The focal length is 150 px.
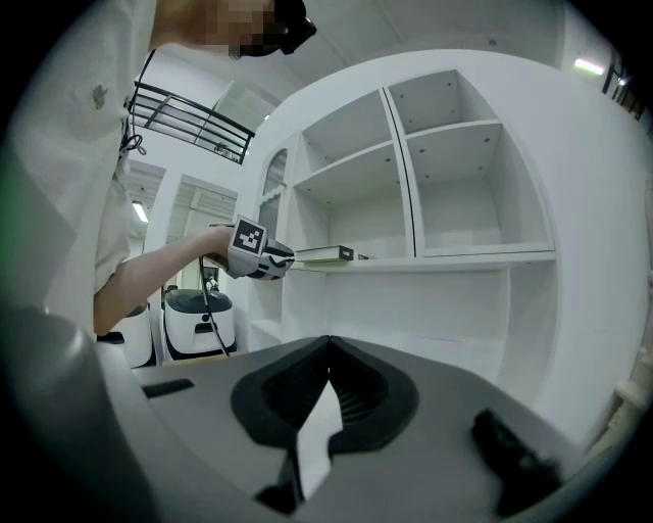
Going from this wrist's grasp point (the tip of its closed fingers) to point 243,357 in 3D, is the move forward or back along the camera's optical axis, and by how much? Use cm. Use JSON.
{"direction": "back", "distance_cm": 3.6}

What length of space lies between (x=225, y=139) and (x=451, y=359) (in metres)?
3.641

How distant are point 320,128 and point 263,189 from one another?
0.414 meters

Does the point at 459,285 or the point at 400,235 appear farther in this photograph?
the point at 400,235

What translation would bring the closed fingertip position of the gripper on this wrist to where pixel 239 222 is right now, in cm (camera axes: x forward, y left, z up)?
(10.5, 12.8, 10.8)

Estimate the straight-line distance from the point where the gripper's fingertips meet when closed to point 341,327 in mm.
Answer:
599

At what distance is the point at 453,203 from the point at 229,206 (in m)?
3.399

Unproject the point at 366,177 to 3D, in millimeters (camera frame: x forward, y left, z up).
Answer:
(500, -136, 289)

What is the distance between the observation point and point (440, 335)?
411mm

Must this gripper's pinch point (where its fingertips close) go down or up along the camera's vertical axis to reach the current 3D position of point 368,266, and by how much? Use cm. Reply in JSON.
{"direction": "up", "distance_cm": 3.6}

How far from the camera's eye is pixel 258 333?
684mm

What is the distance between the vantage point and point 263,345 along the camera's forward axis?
0.697m

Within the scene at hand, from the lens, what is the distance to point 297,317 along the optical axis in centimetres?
55.7

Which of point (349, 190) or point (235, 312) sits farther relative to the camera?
point (235, 312)

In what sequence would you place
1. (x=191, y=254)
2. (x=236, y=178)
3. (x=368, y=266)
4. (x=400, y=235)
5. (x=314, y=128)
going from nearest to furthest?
(x=191, y=254) < (x=368, y=266) < (x=400, y=235) < (x=314, y=128) < (x=236, y=178)

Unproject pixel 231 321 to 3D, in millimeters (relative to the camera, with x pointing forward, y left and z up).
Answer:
(1094, 800, -514)

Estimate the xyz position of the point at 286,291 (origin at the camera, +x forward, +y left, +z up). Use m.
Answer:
(0.528, 0.149, -0.116)

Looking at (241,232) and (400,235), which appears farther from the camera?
(400,235)

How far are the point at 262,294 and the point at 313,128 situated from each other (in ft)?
2.788

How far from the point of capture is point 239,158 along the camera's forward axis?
7.099ft

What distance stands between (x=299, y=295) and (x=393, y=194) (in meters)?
0.544

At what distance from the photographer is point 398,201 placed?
55.0 centimetres

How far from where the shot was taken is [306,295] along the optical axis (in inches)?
23.76

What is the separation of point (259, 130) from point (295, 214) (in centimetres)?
278.7

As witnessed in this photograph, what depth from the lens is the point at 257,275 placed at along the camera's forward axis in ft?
0.848

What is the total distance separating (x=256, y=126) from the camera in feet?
7.994

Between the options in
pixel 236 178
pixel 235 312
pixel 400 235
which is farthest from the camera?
pixel 236 178
